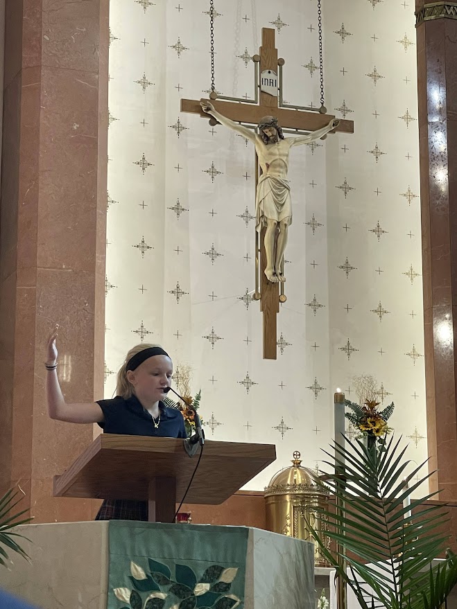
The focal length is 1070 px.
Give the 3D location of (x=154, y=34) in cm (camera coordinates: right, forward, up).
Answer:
(-58, 849, 215)

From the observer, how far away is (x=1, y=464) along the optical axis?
22.2 ft

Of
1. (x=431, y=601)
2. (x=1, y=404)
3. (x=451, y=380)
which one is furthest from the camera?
(x=451, y=380)

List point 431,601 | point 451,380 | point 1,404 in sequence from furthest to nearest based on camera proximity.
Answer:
point 451,380 → point 1,404 → point 431,601

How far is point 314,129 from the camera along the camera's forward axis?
826cm

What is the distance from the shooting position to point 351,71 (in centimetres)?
901

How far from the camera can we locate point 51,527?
9.62ft

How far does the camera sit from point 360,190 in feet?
28.8

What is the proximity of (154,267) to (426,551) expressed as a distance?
5299mm

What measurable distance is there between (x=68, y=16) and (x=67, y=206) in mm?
1392

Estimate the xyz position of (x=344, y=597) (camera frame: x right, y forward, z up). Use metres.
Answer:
(0.34, 3.17, -0.87)

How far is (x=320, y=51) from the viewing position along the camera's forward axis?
892cm

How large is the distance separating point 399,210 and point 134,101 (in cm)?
236

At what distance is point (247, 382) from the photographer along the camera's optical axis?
8.14m

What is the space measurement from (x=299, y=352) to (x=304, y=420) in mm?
531

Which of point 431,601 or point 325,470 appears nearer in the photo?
point 431,601

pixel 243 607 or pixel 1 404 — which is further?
pixel 1 404

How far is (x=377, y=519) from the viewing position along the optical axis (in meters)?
3.03

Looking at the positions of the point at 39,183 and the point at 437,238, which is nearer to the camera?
the point at 39,183

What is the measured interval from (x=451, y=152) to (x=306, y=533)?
3.44 metres

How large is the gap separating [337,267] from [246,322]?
92 centimetres

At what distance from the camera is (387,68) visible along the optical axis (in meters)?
9.12

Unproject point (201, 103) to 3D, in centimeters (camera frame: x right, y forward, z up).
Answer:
(-20, 795, 149)
